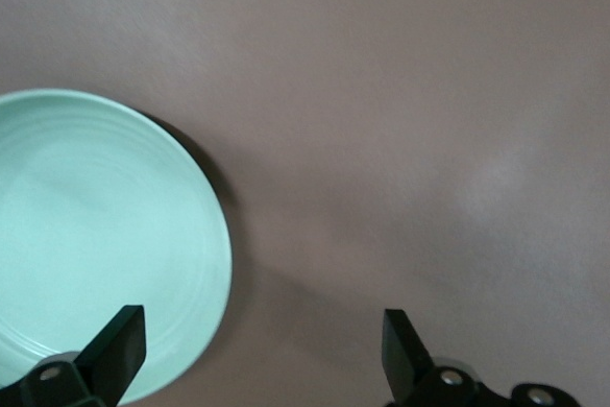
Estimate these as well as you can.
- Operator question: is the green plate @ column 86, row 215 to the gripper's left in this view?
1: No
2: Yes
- 2: Yes
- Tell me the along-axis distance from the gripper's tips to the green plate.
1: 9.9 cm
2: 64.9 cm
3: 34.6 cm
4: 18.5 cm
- 1: 9.9 cm
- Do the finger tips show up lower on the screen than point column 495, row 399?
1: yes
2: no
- 2: no
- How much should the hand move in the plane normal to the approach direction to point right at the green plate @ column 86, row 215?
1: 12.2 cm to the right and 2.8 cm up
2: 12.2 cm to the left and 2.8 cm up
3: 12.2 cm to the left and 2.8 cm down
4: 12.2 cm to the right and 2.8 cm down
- 2: 12.2 cm to the left and 2.8 cm up
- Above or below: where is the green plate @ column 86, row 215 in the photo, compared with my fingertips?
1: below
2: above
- 2: above
